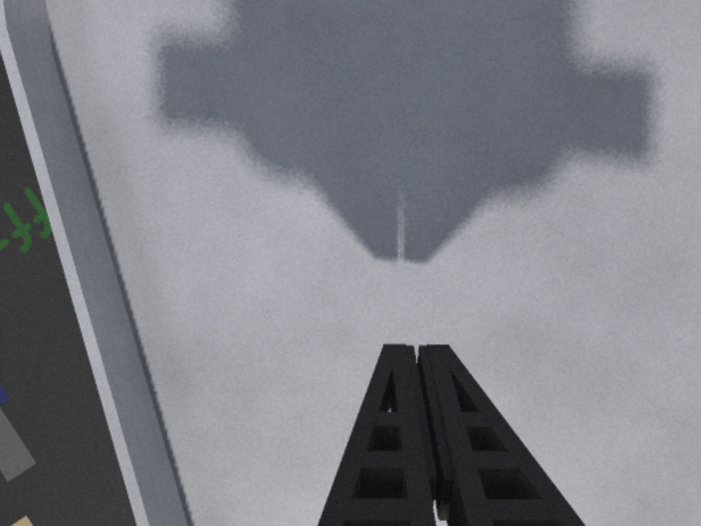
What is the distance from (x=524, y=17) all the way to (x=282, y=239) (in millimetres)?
80

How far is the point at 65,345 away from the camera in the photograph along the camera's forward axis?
14.3 cm

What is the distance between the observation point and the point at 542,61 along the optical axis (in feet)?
0.419

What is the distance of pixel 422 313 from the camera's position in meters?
0.133

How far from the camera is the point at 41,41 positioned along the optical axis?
0.436 ft

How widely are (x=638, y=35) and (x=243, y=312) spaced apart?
118 millimetres

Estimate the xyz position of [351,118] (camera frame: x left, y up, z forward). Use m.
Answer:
(0.000, 0.036, 0.132)

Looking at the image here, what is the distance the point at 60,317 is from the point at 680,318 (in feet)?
0.513

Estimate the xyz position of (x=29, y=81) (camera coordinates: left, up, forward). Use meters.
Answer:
(0.074, 0.042, 0.124)

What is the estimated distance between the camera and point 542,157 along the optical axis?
0.129 m

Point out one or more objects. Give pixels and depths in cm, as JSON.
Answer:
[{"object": "tray", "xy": [418, 204], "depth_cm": 13.2}]

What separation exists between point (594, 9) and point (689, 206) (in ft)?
0.172

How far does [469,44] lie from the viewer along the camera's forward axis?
0.423 ft

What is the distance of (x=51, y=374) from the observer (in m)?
0.144

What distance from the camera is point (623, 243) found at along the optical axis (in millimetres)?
128
